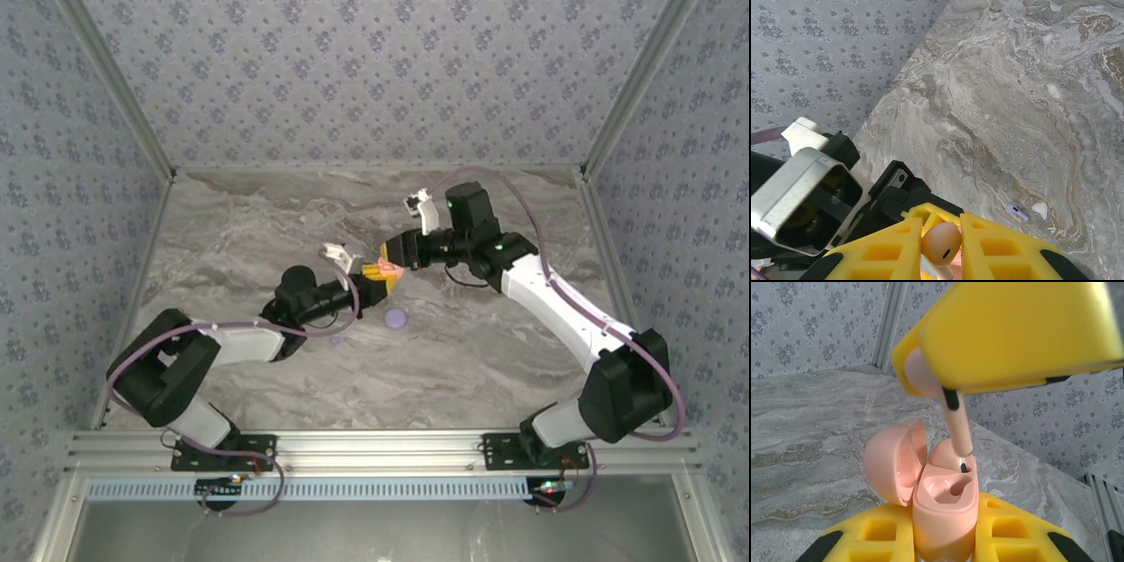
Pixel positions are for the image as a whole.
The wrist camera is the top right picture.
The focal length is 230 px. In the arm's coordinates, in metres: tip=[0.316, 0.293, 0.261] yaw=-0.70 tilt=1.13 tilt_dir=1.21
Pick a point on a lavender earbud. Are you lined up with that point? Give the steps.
Lavender earbud: pixel (1016, 211)
Where the gripper would land if lowered vertically: (941, 226)
Gap right in the image ≈ -0.038 m, after correcting for the viewing angle (in raw pixels, the point is right of the landing spot)
Gap up in the image ≈ 0.061 m
Image right, in the arm's axes = (cos(yaw), sin(yaw)) = (cos(-0.70), sin(-0.70)) = (0.765, -0.644)
Image up, in the arm's axes = (-sin(yaw), cos(yaw)) = (0.644, 0.765)
Move = gap right × image right + gap up × image up = -0.038 × (0.765, -0.644) + 0.061 × (0.644, 0.765) = (0.010, 0.071) m
New position = tip + move = (0.316, 0.293) + (0.010, 0.071) = (0.326, 0.364) m
Length of the move = √(0.010² + 0.071²) = 0.072 m
Lined up (within 0.02 m)? 0.072 ≥ 0.02, so no
